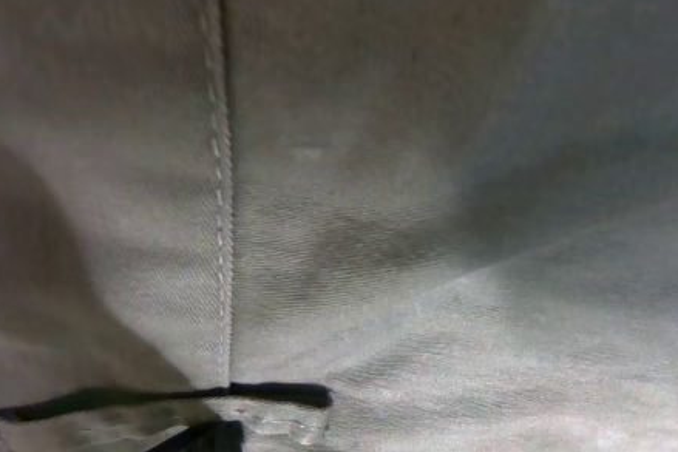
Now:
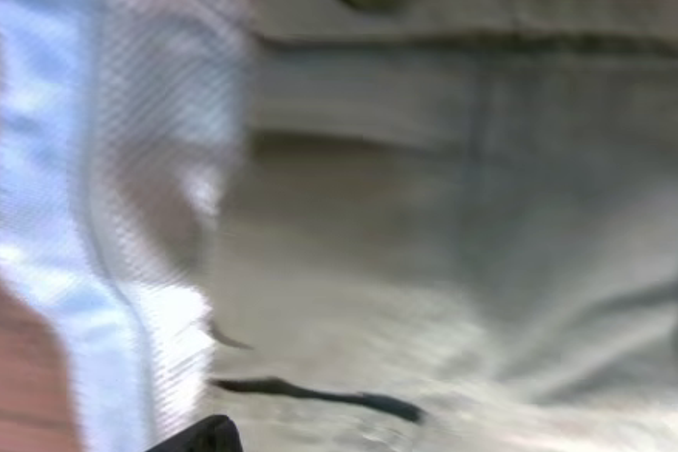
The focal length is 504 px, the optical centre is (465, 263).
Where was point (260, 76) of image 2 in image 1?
out of view
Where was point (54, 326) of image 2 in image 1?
out of view
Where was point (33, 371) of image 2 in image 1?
out of view
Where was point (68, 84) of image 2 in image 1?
out of view
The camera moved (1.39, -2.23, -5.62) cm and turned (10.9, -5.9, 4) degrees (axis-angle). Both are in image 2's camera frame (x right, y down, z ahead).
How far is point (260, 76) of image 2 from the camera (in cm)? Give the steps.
Match in image 1: out of view, so can't triangulate
Depth ≈ 8.8 cm
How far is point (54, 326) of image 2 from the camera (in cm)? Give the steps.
Match in image 1: out of view, so can't triangulate
Depth ≈ 11.2 cm
